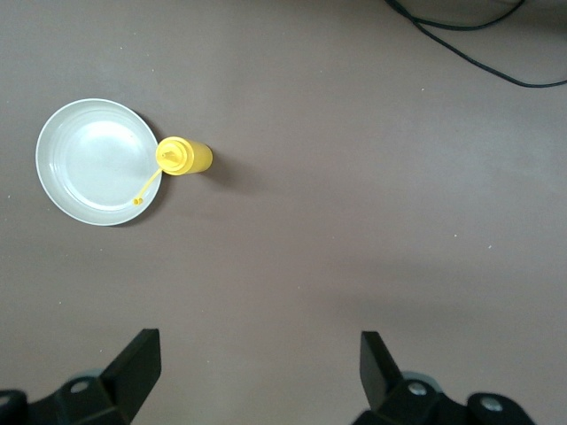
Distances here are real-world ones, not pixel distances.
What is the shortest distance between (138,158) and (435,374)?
0.640m

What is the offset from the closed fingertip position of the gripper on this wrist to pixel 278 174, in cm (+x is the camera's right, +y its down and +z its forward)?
(-0.1, -12.4, 39.9)

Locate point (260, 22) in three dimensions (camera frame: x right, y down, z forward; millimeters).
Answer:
(-40, -299, 530)

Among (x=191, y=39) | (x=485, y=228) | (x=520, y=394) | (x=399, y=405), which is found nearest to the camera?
(x=399, y=405)

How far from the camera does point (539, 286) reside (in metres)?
0.595

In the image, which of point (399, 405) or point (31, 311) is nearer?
point (399, 405)

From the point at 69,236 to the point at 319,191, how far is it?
0.431 m

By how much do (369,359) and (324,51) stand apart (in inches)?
20.24

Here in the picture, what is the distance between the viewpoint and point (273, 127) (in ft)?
1.813

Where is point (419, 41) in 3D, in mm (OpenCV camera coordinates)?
(211, -273, 536)

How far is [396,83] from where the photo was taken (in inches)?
21.46

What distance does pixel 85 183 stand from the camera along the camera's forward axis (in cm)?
55.9

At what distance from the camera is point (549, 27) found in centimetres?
53.4

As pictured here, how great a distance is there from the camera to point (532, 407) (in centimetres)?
62.9

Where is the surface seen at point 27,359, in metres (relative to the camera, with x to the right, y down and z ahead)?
(-0.463, 0.262, 0.610)

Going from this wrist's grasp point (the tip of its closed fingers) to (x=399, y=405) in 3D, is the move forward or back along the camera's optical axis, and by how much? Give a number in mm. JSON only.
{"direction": "back", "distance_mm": 68}

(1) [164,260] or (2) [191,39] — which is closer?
(2) [191,39]

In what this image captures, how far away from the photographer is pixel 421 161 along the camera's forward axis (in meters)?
0.563

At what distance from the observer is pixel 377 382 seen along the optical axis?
0.389ft

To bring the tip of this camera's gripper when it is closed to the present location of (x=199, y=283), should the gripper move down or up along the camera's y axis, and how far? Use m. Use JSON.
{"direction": "down", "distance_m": 0.061}

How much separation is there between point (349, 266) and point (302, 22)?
0.401 meters

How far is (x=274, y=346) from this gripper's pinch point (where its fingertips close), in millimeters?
479

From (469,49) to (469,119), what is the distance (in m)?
0.108

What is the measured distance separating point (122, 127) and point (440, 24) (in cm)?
52.9

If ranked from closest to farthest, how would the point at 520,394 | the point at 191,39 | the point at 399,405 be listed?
the point at 399,405 < the point at 191,39 < the point at 520,394

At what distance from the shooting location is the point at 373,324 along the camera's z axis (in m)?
0.603
